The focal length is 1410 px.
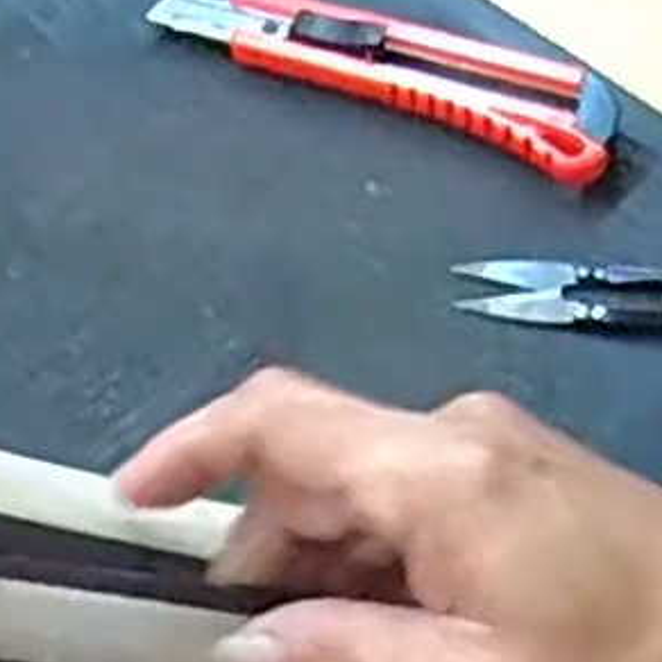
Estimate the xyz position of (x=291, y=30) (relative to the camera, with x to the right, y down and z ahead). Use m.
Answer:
(-0.013, -0.097, 0.459)

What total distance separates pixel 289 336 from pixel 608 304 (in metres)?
0.094

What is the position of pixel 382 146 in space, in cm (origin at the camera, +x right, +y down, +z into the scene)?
(1.7, -5.9, 45.4)

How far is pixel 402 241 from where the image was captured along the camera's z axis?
0.434 meters

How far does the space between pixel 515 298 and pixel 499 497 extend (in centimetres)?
18.1

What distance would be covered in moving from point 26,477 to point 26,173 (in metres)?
0.190

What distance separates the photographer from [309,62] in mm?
454

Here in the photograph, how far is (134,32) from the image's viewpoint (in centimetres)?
48.2

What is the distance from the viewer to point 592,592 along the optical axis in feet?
0.778

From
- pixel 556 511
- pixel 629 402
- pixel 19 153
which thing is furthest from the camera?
pixel 19 153

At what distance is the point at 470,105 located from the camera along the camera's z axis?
1.461 ft

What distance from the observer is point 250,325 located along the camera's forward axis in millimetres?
417

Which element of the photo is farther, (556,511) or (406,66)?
(406,66)

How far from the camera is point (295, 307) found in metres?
0.421

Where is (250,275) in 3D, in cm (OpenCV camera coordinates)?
(-2.4, -1.7, 42.6)

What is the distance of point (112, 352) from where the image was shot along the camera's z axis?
1.343ft

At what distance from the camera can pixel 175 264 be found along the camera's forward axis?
428 mm

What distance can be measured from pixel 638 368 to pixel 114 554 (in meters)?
0.188

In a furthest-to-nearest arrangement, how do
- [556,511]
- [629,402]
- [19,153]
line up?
[19,153] > [629,402] > [556,511]

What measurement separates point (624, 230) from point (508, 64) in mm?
66

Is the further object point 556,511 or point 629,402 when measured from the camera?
point 629,402

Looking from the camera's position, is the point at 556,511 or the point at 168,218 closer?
the point at 556,511
